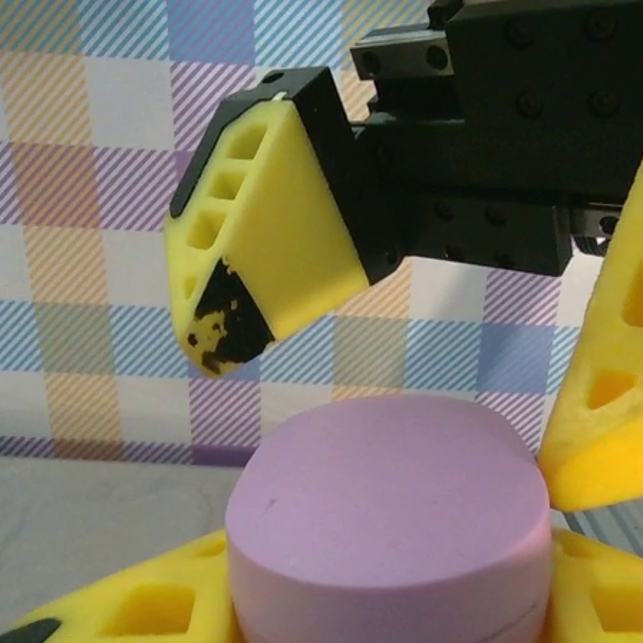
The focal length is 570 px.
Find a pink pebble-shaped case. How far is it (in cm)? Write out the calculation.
Position in the image: (389, 517)
Edges: (228, 541), (550, 541)
Span in the image = 550 - 228 = 322 px
Real span ~ 3.6 cm
Depth = focal length * real span / span in the image = 570 * 3.6 / 322 = 6.4 cm
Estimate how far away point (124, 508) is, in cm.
55.2
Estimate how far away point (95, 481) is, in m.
0.60
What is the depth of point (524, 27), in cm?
11.2
